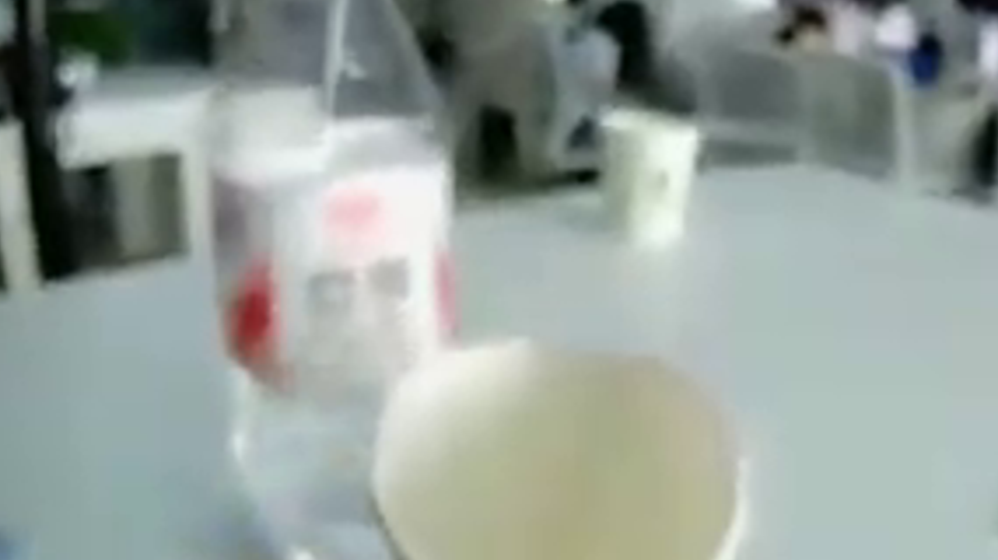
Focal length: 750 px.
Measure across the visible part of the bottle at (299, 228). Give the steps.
True span ~ 5.3 cm
Edge pixels: (216, 230), (447, 225)
Span in the image = sqrt((447 - 216)**2 + (230 - 225)**2) = 231 px
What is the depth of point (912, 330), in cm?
36.6
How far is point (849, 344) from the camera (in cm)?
34.9
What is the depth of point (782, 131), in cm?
239.6
